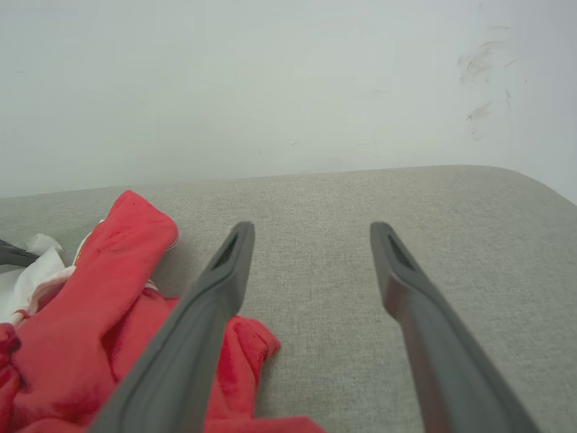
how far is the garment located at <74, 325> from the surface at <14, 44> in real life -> I get 62 cm.
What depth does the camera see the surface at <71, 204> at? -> Maybe 40 cm.
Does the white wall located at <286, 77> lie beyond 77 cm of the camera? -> no
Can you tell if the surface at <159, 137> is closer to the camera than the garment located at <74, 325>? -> no
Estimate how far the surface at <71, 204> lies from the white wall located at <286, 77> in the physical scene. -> Roughly 38 cm.
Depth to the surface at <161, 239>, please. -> I'd say 23 cm.
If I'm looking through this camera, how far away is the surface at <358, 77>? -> Estimated at 51 cm.
